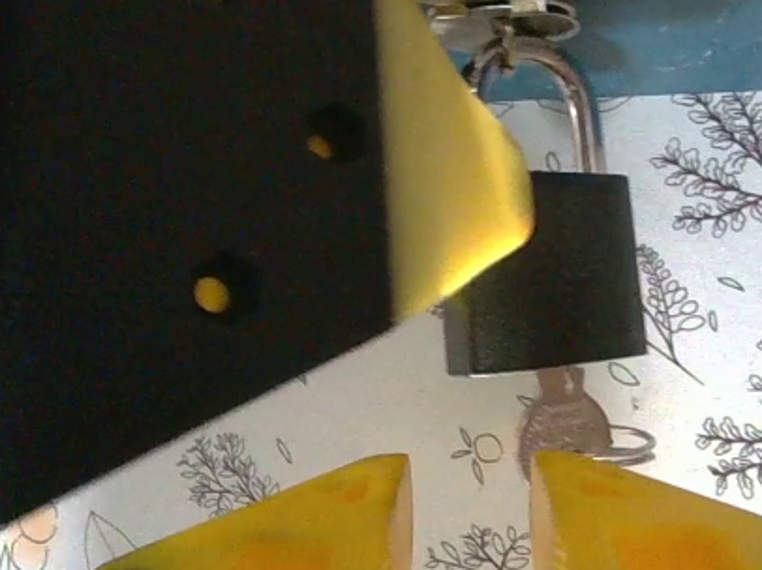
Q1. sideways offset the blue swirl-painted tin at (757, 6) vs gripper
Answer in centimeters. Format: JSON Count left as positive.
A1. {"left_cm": -4.0}

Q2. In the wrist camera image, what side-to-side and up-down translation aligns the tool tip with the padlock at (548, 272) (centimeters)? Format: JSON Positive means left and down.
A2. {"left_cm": -1.2, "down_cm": -1.9}

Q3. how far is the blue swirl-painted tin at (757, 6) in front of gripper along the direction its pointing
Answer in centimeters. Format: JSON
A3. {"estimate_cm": 3.5}

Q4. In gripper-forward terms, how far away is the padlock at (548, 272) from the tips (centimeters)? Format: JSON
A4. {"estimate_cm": 2.2}

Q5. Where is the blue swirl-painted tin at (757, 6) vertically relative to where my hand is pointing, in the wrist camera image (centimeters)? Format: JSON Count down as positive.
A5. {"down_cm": -5.4}

